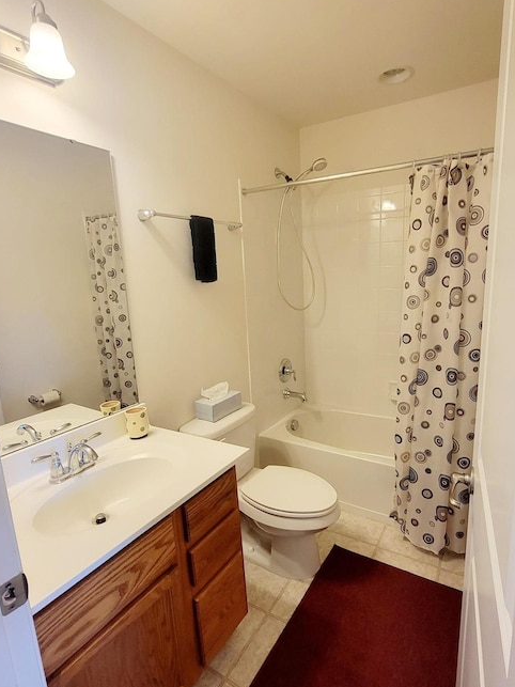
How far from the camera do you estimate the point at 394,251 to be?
7.98 feet

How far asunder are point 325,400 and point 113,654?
7.14ft

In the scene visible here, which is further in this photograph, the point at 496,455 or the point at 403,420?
the point at 403,420

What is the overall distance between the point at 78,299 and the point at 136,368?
36cm

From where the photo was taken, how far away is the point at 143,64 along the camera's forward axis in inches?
62.2

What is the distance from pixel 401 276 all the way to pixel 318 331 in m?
0.72

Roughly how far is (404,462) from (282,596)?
93cm

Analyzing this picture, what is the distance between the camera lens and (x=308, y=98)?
2.20 m

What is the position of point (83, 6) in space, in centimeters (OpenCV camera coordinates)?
(-61, -119, 138)

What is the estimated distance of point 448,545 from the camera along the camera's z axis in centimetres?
186

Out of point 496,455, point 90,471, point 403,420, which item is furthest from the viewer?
point 403,420

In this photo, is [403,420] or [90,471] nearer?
[90,471]

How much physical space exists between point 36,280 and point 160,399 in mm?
694

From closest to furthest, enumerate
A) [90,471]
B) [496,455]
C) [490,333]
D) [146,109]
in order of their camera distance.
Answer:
[496,455] → [490,333] → [90,471] → [146,109]

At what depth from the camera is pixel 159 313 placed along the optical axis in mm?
1691

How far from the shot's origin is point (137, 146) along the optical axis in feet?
5.16

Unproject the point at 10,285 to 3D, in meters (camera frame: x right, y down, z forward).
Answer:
(-0.80, -0.18, 1.24)

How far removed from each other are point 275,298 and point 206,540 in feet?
5.30

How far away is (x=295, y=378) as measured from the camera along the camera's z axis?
2.76m

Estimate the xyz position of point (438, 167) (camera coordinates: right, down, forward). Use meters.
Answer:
(0.91, -0.87, 1.81)

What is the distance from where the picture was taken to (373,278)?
253 centimetres

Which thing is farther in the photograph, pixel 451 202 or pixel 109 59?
pixel 451 202

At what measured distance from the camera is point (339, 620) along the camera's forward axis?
1.54 m
